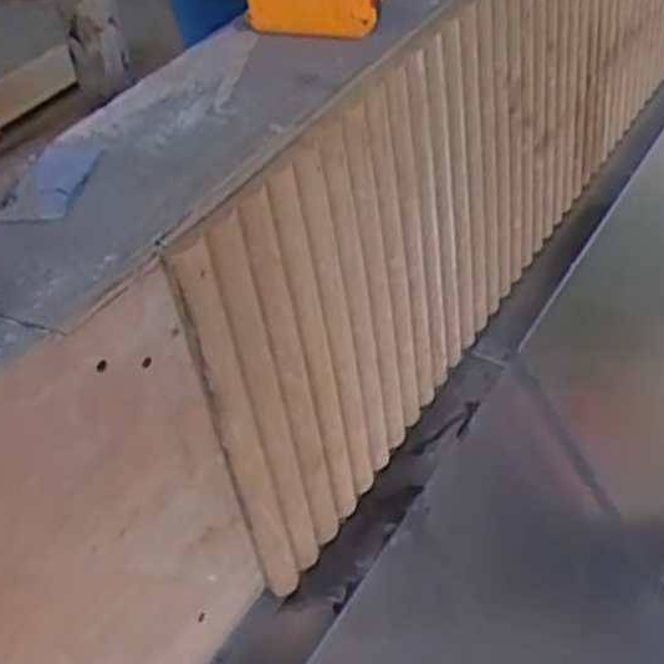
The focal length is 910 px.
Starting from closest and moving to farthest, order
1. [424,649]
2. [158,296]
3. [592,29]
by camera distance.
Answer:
[158,296]
[592,29]
[424,649]

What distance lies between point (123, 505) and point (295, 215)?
0.720 feet

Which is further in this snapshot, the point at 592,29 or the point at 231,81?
the point at 592,29

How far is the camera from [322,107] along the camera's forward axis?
0.622m

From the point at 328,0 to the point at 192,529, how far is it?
0.412 m

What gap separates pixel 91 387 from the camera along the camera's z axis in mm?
536

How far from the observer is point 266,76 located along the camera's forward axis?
0.681 metres

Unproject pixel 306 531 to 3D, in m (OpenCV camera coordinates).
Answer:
(-0.021, 0.167, 0.784)

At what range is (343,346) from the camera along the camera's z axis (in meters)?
0.749

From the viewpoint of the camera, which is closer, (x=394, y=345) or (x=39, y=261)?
(x=39, y=261)

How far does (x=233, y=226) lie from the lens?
0.574m

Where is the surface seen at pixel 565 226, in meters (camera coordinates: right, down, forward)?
(0.286, -0.128, 1.102)

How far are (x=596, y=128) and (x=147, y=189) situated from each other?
0.727m

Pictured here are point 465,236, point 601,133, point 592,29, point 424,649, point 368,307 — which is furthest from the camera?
point 424,649

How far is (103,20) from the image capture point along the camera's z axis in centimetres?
74.1

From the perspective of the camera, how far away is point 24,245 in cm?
57.6

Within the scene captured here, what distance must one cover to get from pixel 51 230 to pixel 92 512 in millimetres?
176

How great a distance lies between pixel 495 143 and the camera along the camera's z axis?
851 mm

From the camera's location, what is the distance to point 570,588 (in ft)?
4.704

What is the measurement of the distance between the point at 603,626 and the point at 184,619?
94.3 cm

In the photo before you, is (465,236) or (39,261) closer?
(39,261)

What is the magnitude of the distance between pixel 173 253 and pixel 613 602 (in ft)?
3.764

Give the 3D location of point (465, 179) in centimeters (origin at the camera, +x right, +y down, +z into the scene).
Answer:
(12.4, -14.1, 83.6)
